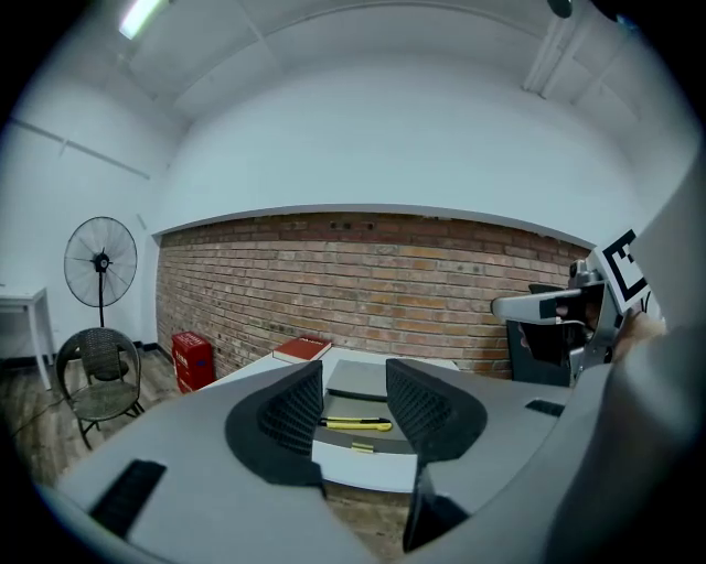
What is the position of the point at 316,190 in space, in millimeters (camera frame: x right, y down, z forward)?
(-172, -418, 695)

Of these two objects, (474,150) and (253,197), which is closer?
(474,150)

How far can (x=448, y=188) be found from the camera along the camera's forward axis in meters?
0.58

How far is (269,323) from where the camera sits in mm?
858

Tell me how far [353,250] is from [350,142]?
1.782 ft

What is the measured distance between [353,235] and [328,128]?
0.62 metres

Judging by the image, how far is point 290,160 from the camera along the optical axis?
0.74 m

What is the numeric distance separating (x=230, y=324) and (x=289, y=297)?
513mm

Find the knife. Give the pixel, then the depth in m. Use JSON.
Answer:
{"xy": [355, 425], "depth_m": 0.297}

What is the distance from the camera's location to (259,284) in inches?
34.87

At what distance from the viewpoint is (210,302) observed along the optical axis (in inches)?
38.39

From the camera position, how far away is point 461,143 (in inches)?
22.19

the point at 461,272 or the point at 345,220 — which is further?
the point at 345,220

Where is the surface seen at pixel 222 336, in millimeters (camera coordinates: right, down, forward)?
(-898, 380, 934)

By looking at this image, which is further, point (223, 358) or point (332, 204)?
point (223, 358)

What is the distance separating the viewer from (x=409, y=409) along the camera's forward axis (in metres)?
0.07

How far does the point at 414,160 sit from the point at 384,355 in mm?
892

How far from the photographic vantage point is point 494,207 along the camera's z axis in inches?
21.14
